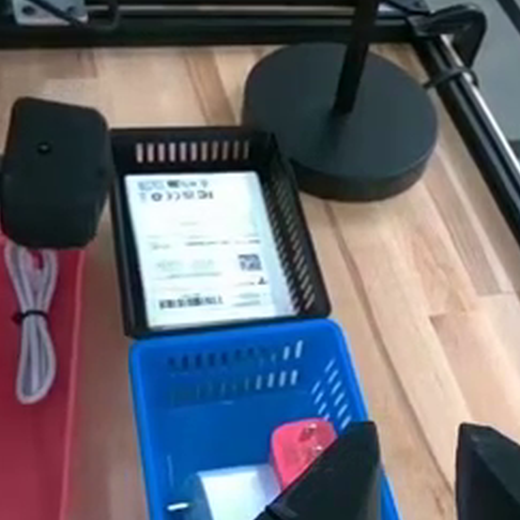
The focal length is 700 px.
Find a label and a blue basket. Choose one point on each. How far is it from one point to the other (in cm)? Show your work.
Label: pixel (212, 277), depth ≈ 40.3 cm
Blue basket: pixel (227, 384), depth ≈ 39.7 cm
Offset across the image ≈ 6.2 cm
Depth offset = 40.3 - 39.7 = 0.6 cm
Distance = sqrt(offset across the image^2 + depth offset^2) = sqrt(6.2^2 + 0.6^2) = 6.2 cm
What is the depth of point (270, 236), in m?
0.43
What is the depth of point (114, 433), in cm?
38.4
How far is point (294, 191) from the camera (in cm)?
43.9
